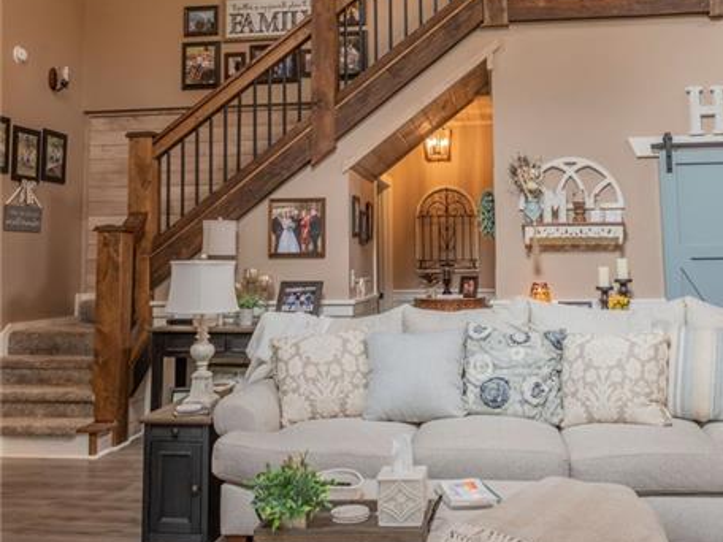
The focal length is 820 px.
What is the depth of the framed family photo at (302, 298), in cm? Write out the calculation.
Opposite edges: (276, 299), (322, 299)
Actual size ≈ 32.8 cm
Apparent size = 322 - 276 = 46 px
Depth = focal length * actual size / apparent size = 820 * 32.8 / 46 = 584.7 cm
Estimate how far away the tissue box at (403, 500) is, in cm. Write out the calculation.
Opposite edges: (397, 463), (397, 528)
Actual size ≈ 19.2 cm
Apparent size = 528 - 463 = 65 px
Depth = focal length * actual size / apparent size = 820 * 19.2 / 65 = 242.2 cm
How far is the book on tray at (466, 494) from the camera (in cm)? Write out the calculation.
Opposite edges: (440, 495), (498, 494)
Actual size ≈ 19.9 cm
Apparent size = sqrt((498 - 440)^2 + (495 - 494)^2) = 58 px
Depth = focal length * actual size / apparent size = 820 * 19.9 / 58 = 281.3 cm
